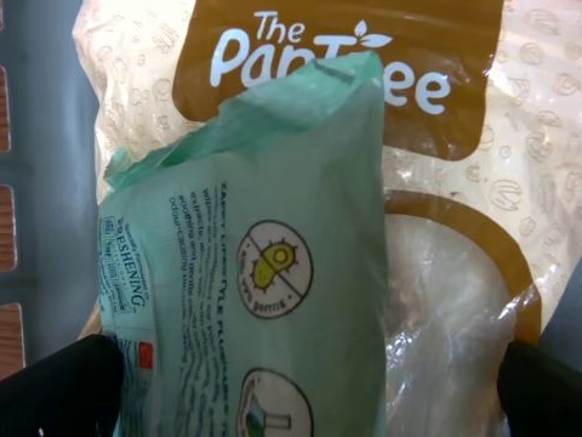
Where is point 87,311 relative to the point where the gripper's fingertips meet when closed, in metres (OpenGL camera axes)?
(-0.069, 0.004, -0.034)

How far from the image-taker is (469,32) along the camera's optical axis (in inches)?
3.67

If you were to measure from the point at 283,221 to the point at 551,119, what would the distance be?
7.0 cm

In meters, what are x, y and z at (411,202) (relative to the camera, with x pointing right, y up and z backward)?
(0.029, 0.004, -0.094)

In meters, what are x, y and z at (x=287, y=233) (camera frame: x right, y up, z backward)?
(0.000, -0.003, -0.075)

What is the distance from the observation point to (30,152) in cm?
12.7

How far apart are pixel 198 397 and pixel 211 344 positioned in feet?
0.034

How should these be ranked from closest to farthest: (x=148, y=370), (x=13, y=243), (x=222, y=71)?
(x=148, y=370)
(x=222, y=71)
(x=13, y=243)

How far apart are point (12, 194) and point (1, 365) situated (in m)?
0.051

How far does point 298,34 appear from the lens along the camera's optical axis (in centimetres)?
9.8

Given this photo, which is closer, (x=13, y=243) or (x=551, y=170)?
(x=551, y=170)

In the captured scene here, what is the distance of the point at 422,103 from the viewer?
9.2 centimetres

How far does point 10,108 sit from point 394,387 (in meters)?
0.136

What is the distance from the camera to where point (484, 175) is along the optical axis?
90 millimetres

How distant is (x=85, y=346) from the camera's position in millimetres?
86

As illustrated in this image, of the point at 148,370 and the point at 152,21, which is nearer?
the point at 148,370

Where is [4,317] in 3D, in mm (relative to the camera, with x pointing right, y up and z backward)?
(-86, -30, -121)

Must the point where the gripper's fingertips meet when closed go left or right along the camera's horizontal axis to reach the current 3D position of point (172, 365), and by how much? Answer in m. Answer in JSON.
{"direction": "left", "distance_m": 0.027}

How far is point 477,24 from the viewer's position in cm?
9.3

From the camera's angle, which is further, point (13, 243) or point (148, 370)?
point (13, 243)

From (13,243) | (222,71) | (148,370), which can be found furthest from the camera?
(13,243)

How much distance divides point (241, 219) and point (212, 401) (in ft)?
0.113

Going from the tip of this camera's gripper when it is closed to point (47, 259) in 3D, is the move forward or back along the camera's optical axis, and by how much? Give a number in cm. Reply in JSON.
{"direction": "forward", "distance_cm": 3.3}

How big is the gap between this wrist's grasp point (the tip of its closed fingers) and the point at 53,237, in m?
0.090

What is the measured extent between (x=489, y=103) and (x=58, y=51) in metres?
0.128

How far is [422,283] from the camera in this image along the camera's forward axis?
90 millimetres

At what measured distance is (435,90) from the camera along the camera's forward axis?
0.302 feet
